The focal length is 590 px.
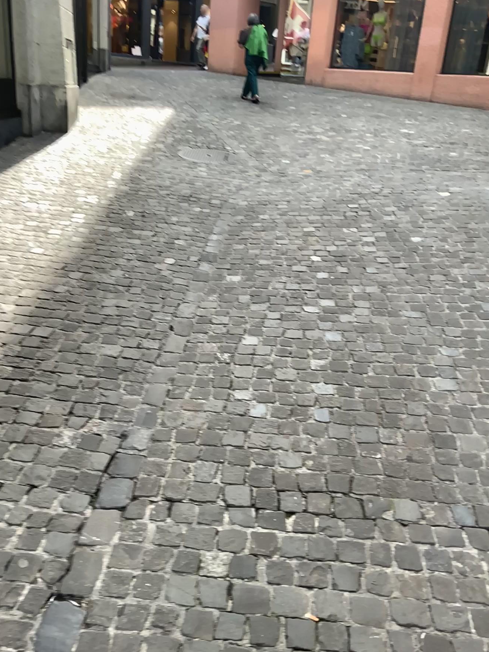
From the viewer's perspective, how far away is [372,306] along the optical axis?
352 cm

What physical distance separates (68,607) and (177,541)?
0.39 meters

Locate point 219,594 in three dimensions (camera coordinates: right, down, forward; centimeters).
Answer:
(-7, 79, 175)

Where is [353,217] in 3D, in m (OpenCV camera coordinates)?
(0.91, -0.91, 5.00)

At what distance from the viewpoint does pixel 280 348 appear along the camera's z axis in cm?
308

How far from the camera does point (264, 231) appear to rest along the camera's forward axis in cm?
470

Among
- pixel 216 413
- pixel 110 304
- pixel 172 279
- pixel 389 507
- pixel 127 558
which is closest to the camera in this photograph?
pixel 127 558

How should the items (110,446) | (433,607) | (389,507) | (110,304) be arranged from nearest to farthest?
(433,607)
(389,507)
(110,446)
(110,304)

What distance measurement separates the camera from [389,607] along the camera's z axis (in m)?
1.72

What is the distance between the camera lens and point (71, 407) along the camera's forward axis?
8.35 ft

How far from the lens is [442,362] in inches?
116

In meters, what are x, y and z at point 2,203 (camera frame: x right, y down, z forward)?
(-2.01, -1.01, 4.87)

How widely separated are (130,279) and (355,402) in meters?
1.79

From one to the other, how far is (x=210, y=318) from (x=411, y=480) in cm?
155

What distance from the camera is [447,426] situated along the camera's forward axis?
249 cm

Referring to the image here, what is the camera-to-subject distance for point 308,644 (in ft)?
5.30

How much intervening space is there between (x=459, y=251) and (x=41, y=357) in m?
2.98

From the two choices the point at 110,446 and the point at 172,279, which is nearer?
the point at 110,446

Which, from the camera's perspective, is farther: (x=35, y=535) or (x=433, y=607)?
(x=35, y=535)

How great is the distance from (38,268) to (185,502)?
90.9 inches

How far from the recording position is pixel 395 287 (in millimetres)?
3759

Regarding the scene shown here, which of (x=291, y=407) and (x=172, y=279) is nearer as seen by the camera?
(x=291, y=407)

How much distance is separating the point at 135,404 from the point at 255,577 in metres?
1.04
